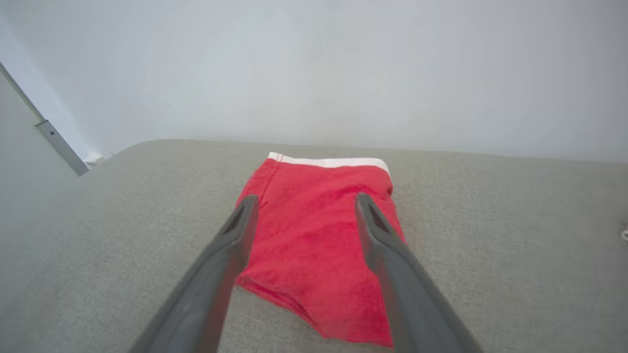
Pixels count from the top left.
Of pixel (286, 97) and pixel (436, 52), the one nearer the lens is pixel (436, 52).
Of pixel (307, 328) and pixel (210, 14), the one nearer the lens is pixel (307, 328).
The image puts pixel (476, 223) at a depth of 24 centimeters.
